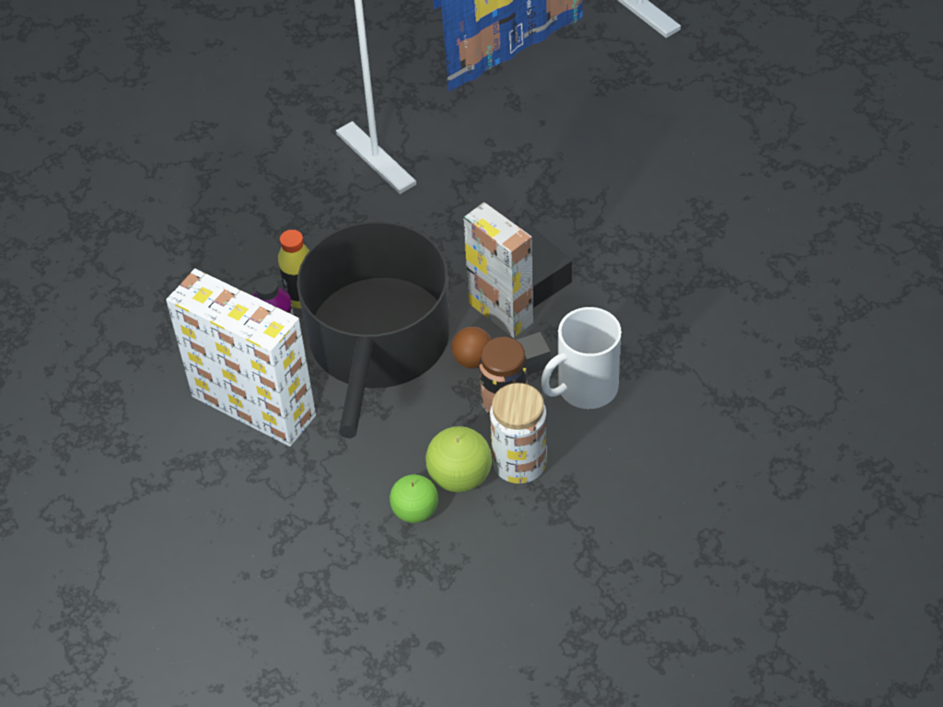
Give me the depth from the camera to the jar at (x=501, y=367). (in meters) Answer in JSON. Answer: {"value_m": 2.28}
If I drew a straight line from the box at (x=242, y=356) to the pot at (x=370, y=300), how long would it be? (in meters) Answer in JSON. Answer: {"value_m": 0.30}
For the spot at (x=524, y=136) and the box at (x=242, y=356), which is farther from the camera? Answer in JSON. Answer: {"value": "spot at (x=524, y=136)"}
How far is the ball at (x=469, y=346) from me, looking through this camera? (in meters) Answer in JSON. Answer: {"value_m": 2.37}
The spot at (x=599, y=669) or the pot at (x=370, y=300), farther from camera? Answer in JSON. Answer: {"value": "pot at (x=370, y=300)"}
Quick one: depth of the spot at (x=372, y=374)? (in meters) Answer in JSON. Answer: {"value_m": 2.38}
